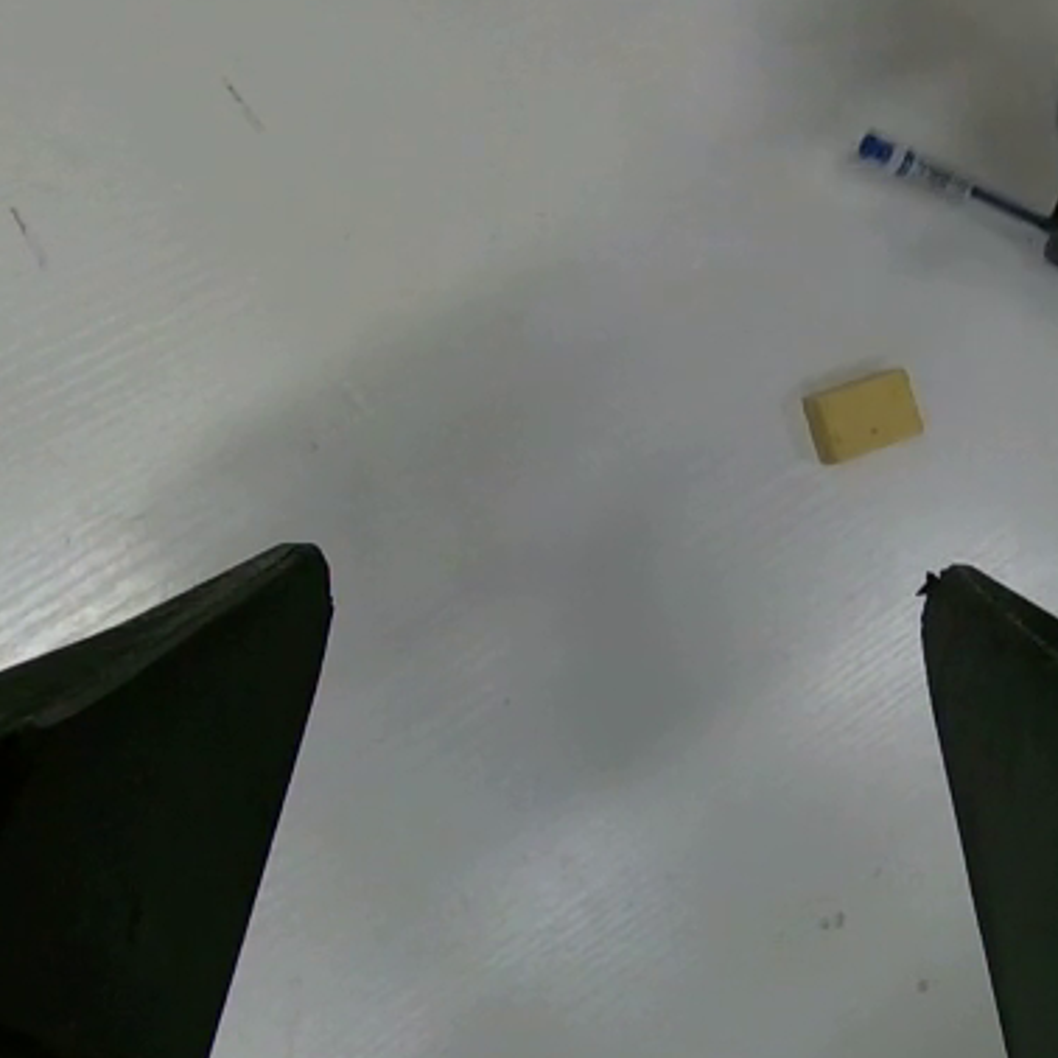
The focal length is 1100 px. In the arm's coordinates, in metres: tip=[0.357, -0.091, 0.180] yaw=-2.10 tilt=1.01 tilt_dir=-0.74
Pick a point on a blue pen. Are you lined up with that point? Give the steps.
Blue pen: at (877, 152)
Going straight down, the gripper lands at: (452, 568)
Error right in the image ≈ 0.130 m
Error up in the image ≈ 0.134 m
Image right, in the arm's axes = (cos(yaw), sin(yaw)) = (cos(-2.10), sin(-2.10)) = (-0.505, -0.863)
Image up, in the arm's axes = (-sin(yaw), cos(yaw)) = (0.863, -0.505)
Move = error right × image right + error up × image up = 0.130 × (-0.505, -0.863) + 0.134 × (0.863, -0.505) = (0.050, -0.180) m
Target = tip + move = (0.357, -0.091) + (0.050, -0.180) = (0.407, -0.271) m
Length of the move = √(0.050² + (-0.180)²) = 0.187 m
Lined up (within 0.02 m)? 0.187 ≥ 0.02, so no
